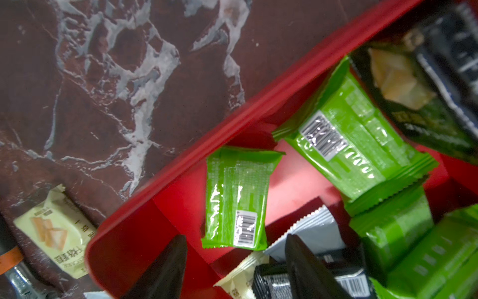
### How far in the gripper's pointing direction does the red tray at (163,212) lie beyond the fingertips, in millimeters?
38 millimeters.

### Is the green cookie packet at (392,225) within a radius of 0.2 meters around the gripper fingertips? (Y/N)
Y

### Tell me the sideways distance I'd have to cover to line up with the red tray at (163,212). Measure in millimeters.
Best guess: 60 millimeters left.

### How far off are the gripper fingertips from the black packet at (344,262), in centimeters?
Around 7.2 centimeters to the black packet at (344,262).

